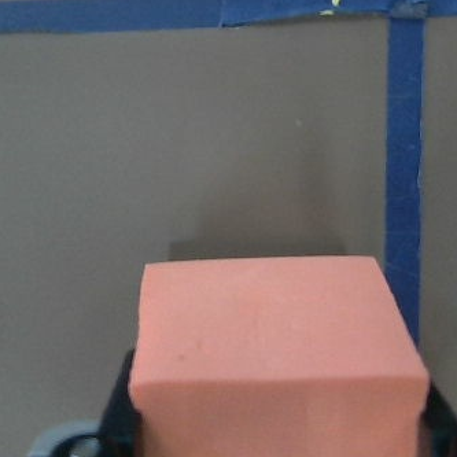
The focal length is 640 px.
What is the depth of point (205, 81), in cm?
18.1
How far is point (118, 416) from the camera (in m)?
0.123
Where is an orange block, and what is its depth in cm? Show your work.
Location: (279, 369)
Opposite edges: (133, 368), (424, 368)
Span in pixels = 424 − 133 = 291 px
Actual span ≈ 5.8 cm
Distance = focal length × actual span / span in pixels = 640 × 5.8 / 291 = 12.8 cm
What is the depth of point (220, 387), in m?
0.124
